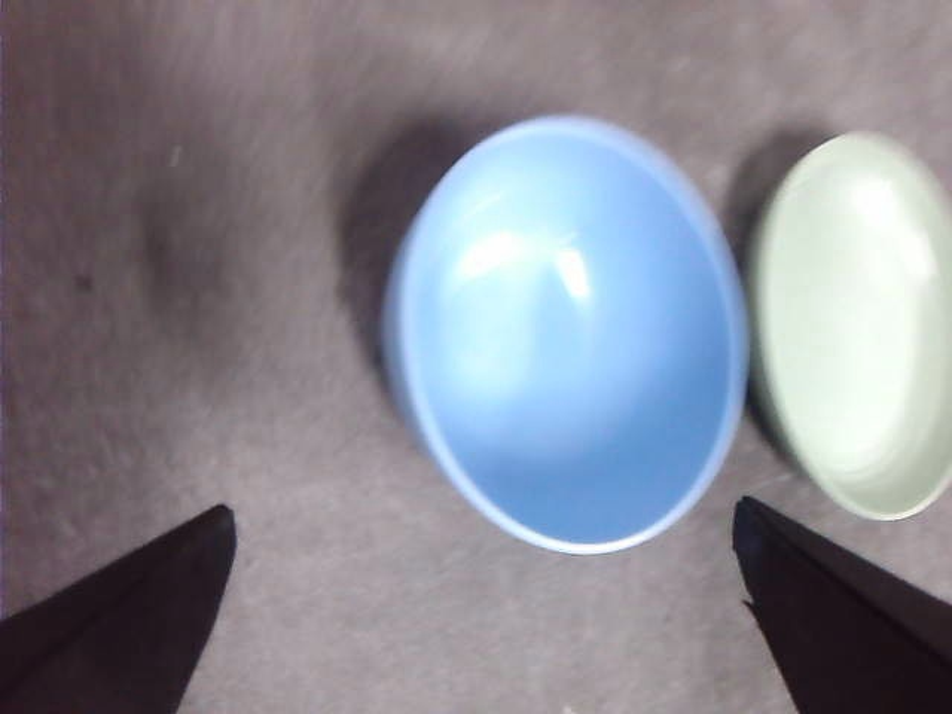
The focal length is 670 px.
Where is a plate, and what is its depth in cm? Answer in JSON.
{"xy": [856, 319], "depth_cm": 37.8}
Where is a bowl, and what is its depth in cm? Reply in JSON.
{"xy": [573, 335], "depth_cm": 26.9}
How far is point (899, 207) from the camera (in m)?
0.40
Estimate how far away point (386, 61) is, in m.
0.25
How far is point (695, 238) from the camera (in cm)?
25.6
